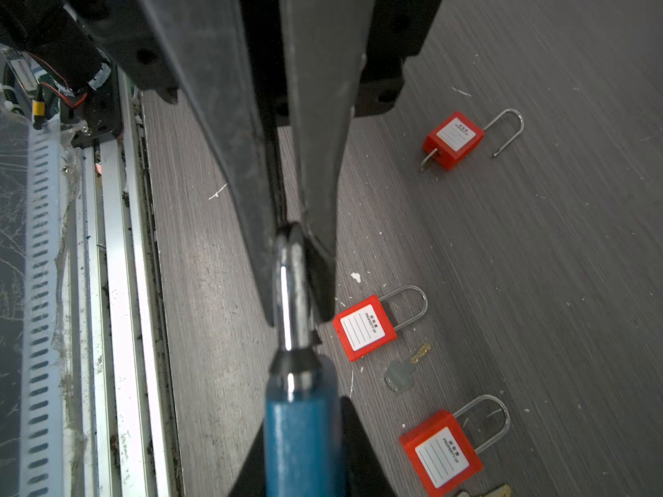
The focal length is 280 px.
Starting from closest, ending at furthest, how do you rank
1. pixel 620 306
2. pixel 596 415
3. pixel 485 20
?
pixel 596 415 → pixel 620 306 → pixel 485 20

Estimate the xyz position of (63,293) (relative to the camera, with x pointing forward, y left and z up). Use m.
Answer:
(0.264, 0.274, -0.043)

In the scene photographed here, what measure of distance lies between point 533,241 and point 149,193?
0.408 m

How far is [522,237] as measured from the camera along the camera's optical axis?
0.943ft

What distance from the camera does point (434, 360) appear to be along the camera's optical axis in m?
0.254

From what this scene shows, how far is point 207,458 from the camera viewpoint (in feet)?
0.754

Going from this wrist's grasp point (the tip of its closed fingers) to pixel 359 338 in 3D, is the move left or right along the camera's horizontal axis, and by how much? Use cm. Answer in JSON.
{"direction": "right", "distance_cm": 3.1}

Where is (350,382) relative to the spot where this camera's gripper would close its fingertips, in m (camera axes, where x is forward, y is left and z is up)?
(0.154, -0.025, -0.060)

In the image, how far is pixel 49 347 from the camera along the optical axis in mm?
250

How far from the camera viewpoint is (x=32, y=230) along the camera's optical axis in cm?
28.4

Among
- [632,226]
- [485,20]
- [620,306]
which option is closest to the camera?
[620,306]

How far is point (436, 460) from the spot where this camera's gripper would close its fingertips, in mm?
178

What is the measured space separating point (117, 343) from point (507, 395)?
1.167 feet

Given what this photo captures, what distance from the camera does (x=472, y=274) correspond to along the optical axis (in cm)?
27.6

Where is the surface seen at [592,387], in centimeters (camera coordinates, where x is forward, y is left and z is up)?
(24.9, -21.5, -10.8)

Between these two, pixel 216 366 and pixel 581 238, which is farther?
pixel 581 238

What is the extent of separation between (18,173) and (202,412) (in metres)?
0.345

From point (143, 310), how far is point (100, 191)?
15.4 cm

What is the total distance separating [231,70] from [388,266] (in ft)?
0.784

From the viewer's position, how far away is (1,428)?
0.228m

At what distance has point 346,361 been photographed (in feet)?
0.828

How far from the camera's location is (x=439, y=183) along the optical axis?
0.998ft

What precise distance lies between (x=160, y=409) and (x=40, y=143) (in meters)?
0.338

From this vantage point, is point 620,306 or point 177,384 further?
point 620,306

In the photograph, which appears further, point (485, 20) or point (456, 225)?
point (485, 20)

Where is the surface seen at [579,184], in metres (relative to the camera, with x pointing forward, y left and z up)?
(0.304, -0.250, 0.061)

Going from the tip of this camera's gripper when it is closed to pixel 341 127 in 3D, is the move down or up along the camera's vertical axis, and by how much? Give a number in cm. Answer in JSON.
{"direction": "up", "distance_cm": 7.6}
